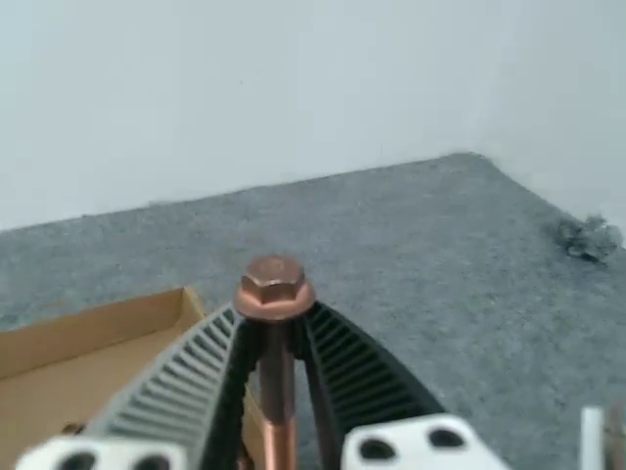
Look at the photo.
What's the distance from my viewpoint to the spot at (88, 181)?

about 40.2 centimeters

Let me know the depth of the spot at (320, 313).

about 10.5 centimeters

How far does the spot at (373, 170) lie from the point of view of this shot?

about 58.3 centimeters

